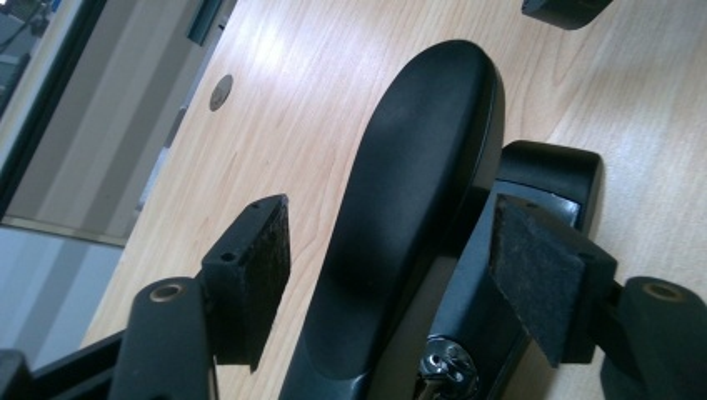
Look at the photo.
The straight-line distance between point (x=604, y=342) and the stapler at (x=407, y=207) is 5 cm.
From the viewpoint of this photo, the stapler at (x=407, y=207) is 9 cm away.
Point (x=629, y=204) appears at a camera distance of 14 cm.
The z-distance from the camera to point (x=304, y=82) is 32 cm.
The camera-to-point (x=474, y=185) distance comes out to 8 cm.
